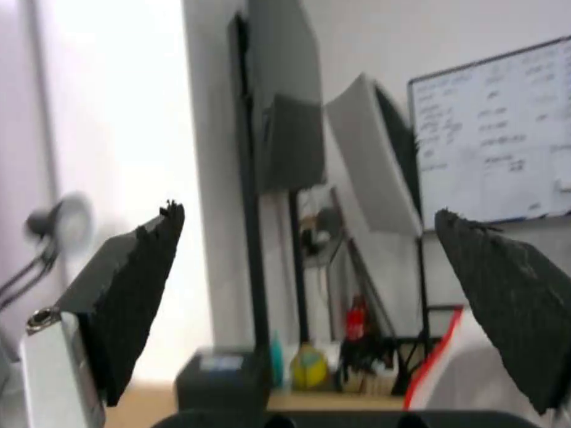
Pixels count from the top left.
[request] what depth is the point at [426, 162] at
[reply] Around 259.2 cm.
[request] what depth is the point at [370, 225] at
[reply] Around 205.8 cm.
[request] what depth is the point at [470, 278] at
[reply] Around 10.1 cm.
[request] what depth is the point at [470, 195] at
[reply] Around 250.6 cm.
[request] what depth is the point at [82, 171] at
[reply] Around 93.4 cm.
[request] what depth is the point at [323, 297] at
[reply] Around 195.4 cm.
